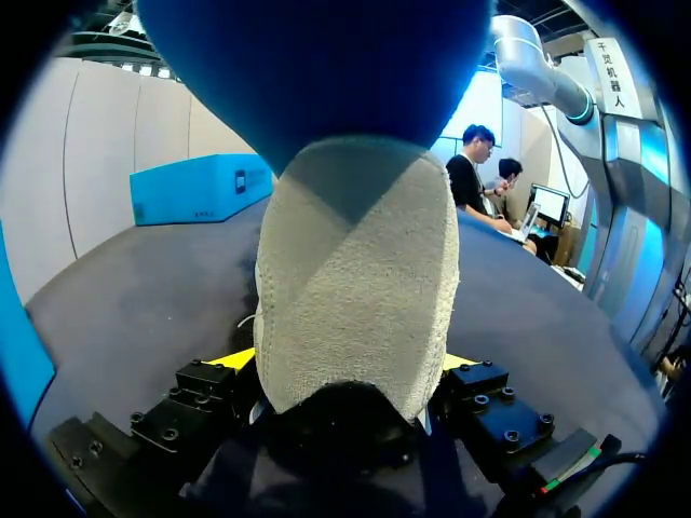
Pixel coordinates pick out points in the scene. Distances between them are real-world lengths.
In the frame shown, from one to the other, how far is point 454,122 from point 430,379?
79.01 inches

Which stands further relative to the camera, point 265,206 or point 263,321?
point 265,206

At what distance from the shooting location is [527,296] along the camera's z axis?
0.213 m

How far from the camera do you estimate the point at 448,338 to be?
0.521 ft

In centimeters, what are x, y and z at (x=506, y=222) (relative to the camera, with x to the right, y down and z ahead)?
(100.6, -25.6, 112.7)

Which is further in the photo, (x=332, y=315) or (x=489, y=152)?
(x=489, y=152)

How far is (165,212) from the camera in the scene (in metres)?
0.397

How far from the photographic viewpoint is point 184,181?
37.0 cm

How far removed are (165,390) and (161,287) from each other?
143mm

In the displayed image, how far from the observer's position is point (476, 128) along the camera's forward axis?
113.2cm

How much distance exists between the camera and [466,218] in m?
0.558

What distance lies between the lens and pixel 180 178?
1.199 ft

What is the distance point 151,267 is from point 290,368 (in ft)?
0.982

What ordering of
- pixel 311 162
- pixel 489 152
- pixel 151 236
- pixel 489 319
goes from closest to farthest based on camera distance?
1. pixel 311 162
2. pixel 489 319
3. pixel 151 236
4. pixel 489 152

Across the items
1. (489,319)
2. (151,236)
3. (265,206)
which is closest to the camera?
(489,319)

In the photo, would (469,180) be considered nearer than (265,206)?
No

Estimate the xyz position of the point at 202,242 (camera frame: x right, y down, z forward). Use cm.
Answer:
(-22.5, -3.5, 31.5)

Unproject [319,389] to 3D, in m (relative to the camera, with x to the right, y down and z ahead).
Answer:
(-0.007, 0.038, 0.061)

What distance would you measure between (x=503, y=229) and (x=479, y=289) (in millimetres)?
1199

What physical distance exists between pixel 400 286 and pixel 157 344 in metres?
0.180

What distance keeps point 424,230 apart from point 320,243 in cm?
2.9

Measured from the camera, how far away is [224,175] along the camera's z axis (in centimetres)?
39.6

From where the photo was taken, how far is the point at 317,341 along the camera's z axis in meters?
0.061
